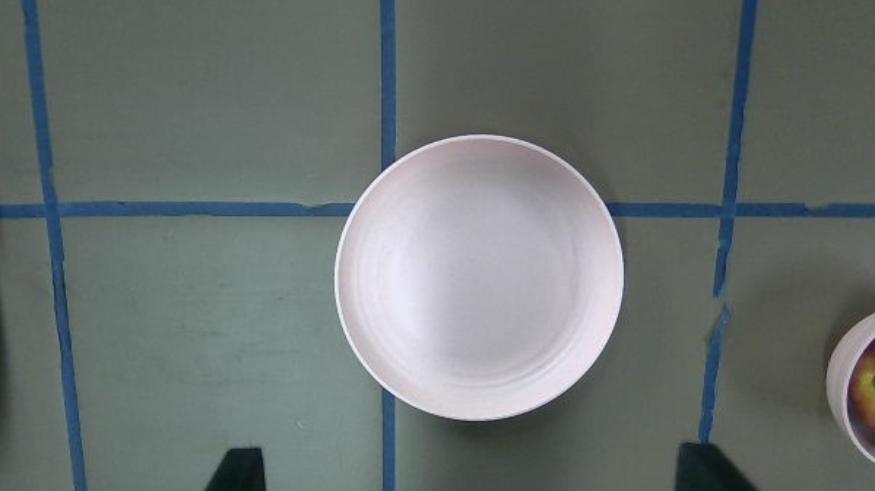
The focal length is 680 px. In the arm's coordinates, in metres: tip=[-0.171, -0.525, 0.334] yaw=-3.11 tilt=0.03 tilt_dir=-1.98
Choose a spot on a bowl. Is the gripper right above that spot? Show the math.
Bowl: at (481, 273)
Where the gripper would land: (440, 268)
Offset right in the image ≈ 0.029 m
Offset up in the image ≈ -0.004 m
Image right, in the arm's axes = (cos(yaw), sin(yaw)) = (cos(-3.11), sin(-3.11)) = (-1.000, -0.032)
Image up, in the arm's axes = (-sin(yaw), cos(yaw)) = (0.032, -1.000)
Move = offset right · image right + offset up · image up = 0.029 · (-1.000, -0.032) + (-0.004) · (0.032, -1.000) = (-0.029, 0.003) m
Target = tip + move = (-0.171, -0.525) + (-0.029, 0.003) = (-0.200, -0.522) m
Distance to move = √((-0.029)² + 0.003²) = 0.029 m
Lined up (within 0.02 m)? 0.029 ≥ 0.02, so no
